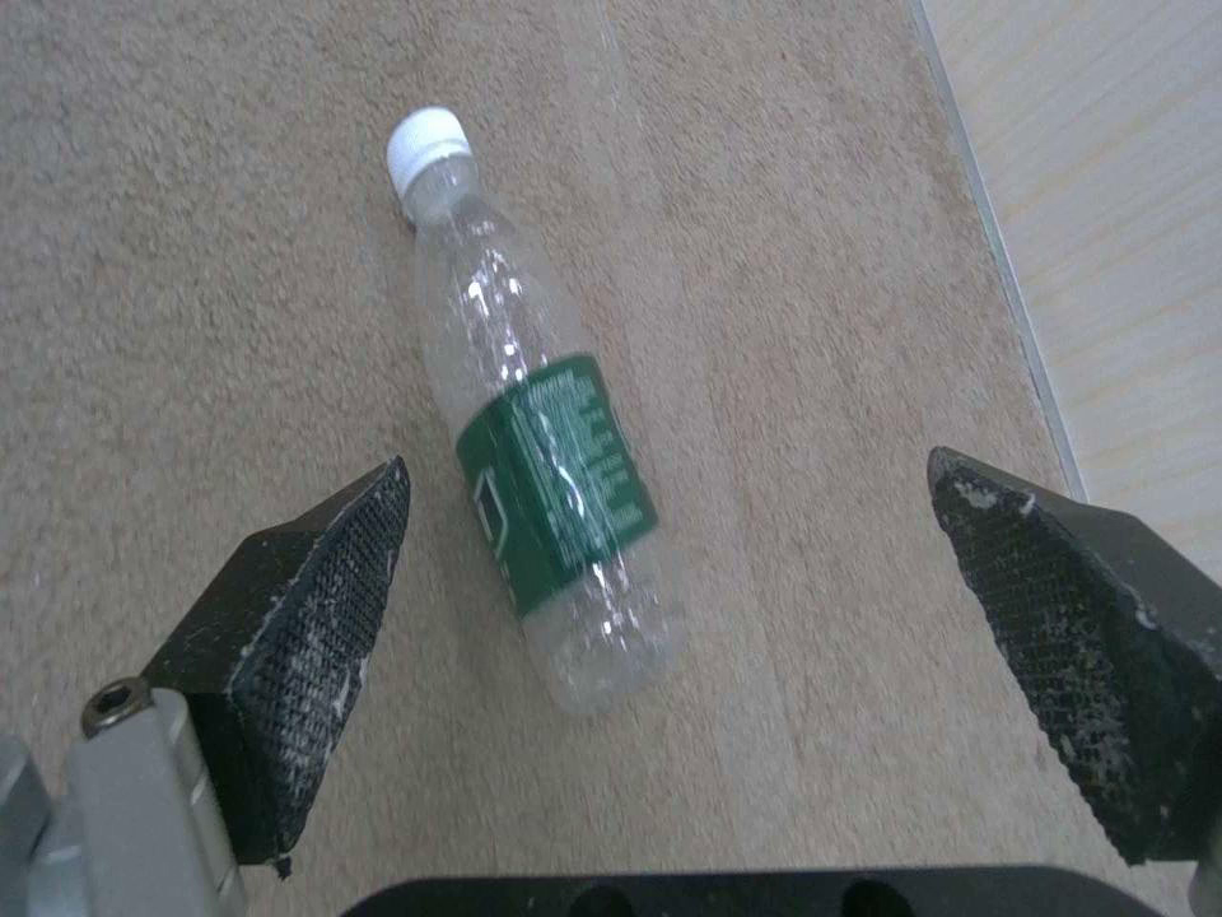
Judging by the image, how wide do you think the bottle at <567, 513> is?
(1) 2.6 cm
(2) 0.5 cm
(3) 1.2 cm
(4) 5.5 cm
(4) 5.5 cm

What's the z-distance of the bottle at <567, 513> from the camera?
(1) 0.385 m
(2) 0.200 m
(2) 0.200 m

